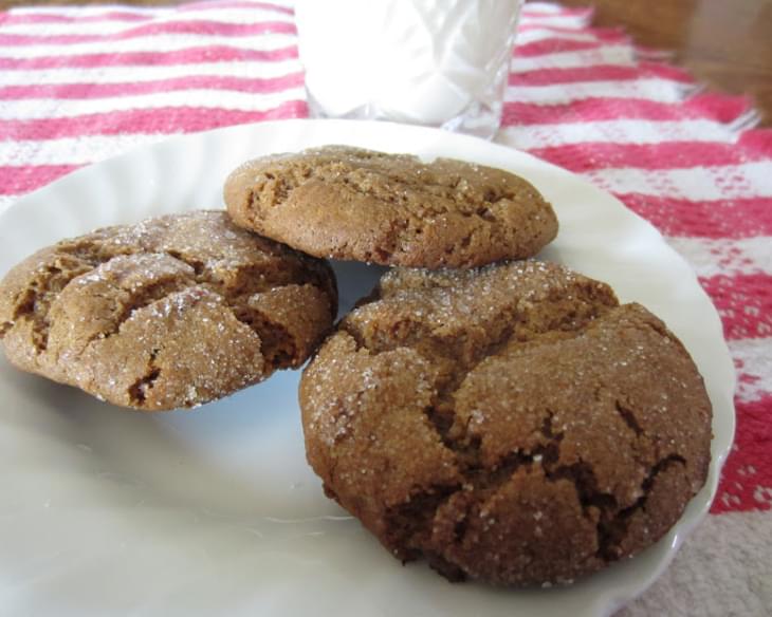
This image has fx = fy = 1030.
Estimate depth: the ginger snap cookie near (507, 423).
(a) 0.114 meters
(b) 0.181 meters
(b) 0.181 meters
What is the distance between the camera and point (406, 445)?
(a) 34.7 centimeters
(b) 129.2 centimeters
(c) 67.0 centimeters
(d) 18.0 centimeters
(d) 18.0 centimeters
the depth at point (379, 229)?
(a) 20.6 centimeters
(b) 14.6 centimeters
(a) 20.6 centimeters
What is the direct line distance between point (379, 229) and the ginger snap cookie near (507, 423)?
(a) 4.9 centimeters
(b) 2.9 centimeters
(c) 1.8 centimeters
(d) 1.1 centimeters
(a) 4.9 centimeters
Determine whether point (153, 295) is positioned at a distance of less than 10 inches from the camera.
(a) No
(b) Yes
(b) Yes
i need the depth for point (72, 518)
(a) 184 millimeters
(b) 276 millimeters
(a) 184 millimeters
